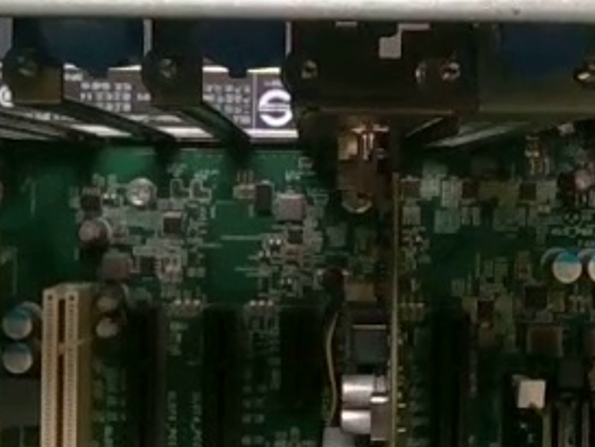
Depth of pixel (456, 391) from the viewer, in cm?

23.3 cm

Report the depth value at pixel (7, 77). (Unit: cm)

12.4 cm

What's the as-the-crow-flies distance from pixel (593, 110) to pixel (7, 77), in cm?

8.6 cm

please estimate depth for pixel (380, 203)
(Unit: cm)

23.1 cm

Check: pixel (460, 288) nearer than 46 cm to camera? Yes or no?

yes

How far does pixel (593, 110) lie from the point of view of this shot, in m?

0.125 m

